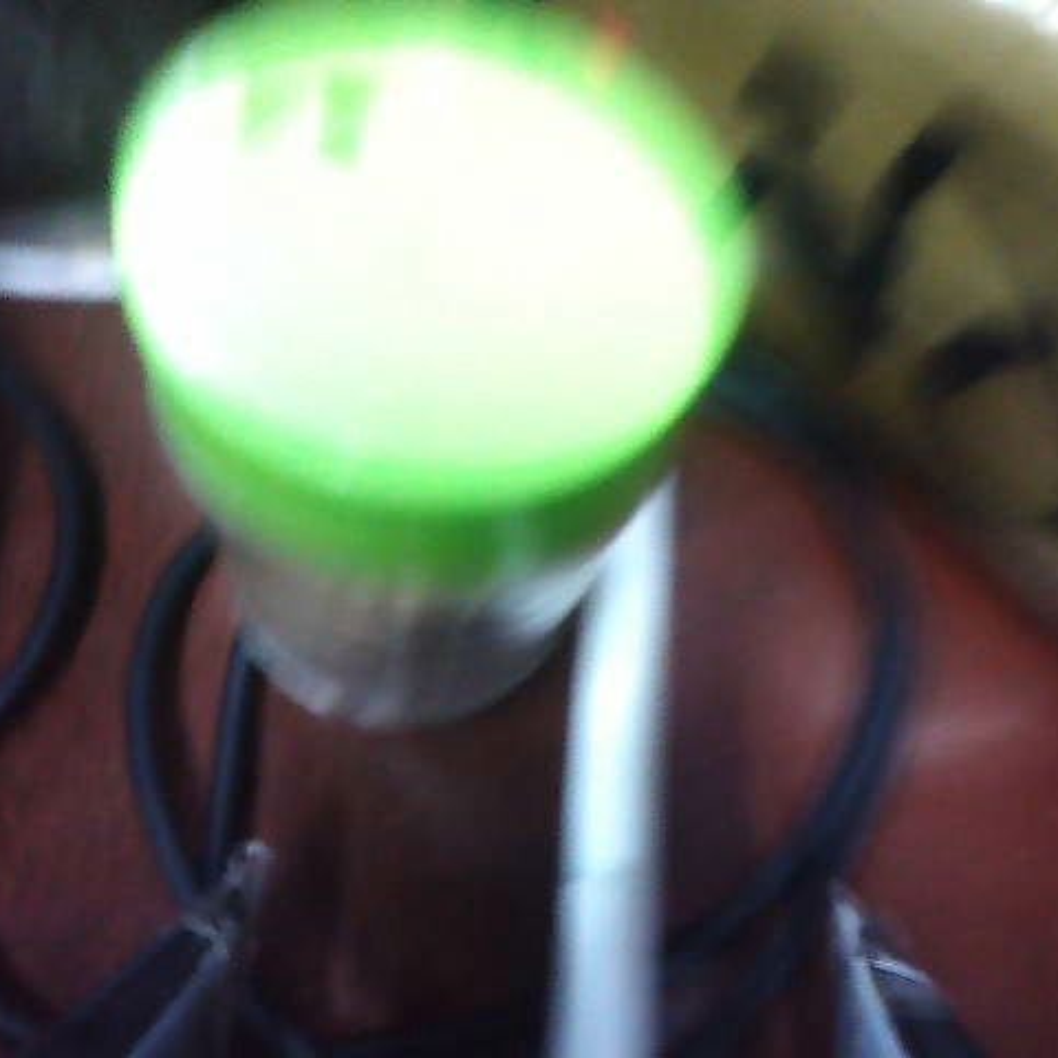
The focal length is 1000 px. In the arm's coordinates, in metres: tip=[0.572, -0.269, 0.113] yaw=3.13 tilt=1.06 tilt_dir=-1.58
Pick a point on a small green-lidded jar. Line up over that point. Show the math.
Small green-lidded jar: at (428, 289)
Spot straight below the gripper: (551, 982)
Error right in the picture ~ -0.008 m
Error up in the picture ~ 0.039 m
Picture right, in the arm's axes = (cos(yaw), sin(yaw)) = (cos(3.13), sin(3.13)) = (-1.000, 0.012)
Picture up, in the arm's axes = (-sin(yaw), cos(yaw)) = (-0.012, -1.000)
Move = error right * picture right + error up * picture up = -0.008 * (-1.000, 0.012) + 0.039 * (-0.012, -1.000) = (0.008, -0.039) m
Goal = tip + move = (0.572, -0.269) + (0.008, -0.039) = (0.580, -0.308) m
Length of the move = sqrt(0.008**2 + (-0.039)**2) = 0.040 m
Lined up before moving (within 0.02 m)? 0.040 >= 0.02, so no
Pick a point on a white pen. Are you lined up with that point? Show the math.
White pen: at (616, 772)
Spot straight below the gripper: (551, 982)
Error right in the picture ~ 0.007 m
Error up in the picture ~ 0.024 m
Picture right, in the arm's axes = (cos(yaw), sin(yaw)) = (cos(3.13), sin(3.13)) = (-1.000, 0.012)
Picture up, in the arm's axes = (-sin(yaw), cos(yaw)) = (-0.012, -1.000)
Move = error right * picture right + error up * picture up = 0.007 * (-1.000, 0.012) + 0.024 * (-0.012, -1.000) = (-0.007, -0.024) m
Goal = tip + move = (0.572, -0.269) + (-0.007, -0.024) = (0.565, -0.293) m
Length of the move = sqrt((-0.007)**2 + (-0.024)**2) = 0.025 m
Lined up (within 0.02 m)? 0.025 >= 0.02, so no
